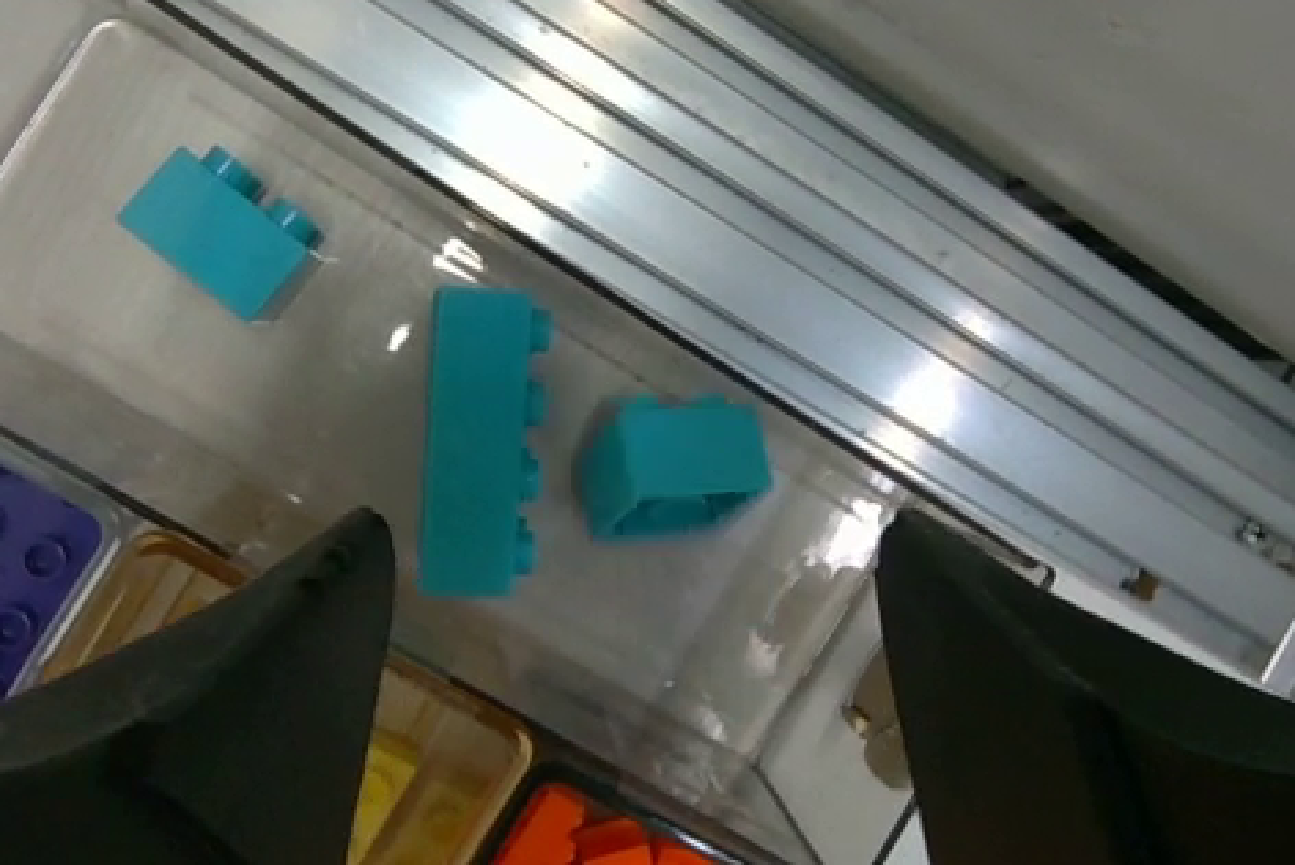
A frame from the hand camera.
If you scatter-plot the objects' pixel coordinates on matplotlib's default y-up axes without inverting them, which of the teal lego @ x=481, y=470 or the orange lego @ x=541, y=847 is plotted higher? the orange lego
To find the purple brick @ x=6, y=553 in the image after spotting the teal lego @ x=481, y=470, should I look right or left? left
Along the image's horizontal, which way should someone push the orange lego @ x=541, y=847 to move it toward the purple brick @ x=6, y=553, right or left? left
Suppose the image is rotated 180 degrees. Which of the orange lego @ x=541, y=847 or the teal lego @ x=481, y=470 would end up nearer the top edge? the orange lego
